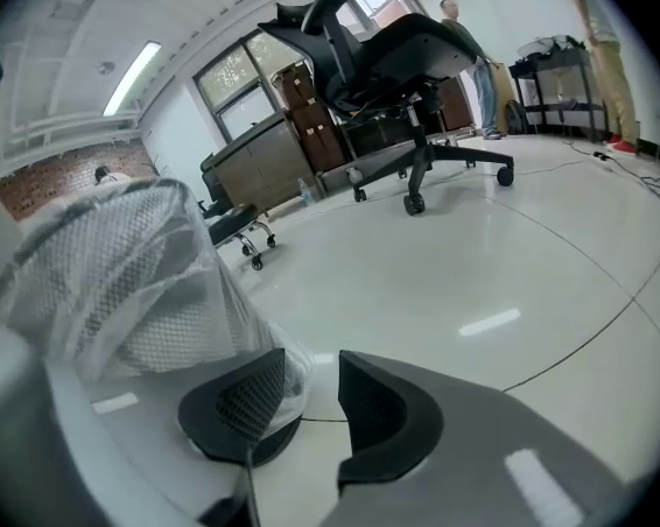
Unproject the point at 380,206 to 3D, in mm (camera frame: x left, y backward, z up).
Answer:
(-205, -683, 226)

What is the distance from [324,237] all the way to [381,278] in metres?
0.34

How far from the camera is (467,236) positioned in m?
0.34

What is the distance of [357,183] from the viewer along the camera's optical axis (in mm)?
783

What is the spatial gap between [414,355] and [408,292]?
0.11 metres

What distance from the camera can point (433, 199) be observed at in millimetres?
555

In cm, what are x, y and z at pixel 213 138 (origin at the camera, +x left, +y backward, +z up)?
(160.0, -188.3, 181.3)

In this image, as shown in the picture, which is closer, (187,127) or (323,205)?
(323,205)

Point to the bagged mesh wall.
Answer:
(114, 280)

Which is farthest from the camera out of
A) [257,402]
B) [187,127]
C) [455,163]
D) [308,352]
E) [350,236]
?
[187,127]

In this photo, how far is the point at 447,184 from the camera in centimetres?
62.8

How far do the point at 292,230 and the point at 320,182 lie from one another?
0.67 m

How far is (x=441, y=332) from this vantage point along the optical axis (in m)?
0.20

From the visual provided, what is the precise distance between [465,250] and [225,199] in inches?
93.32

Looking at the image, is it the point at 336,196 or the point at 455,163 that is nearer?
the point at 455,163

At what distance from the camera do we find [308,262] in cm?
51.4

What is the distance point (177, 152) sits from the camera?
74.79 inches

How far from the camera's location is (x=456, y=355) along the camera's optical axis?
0.17 m
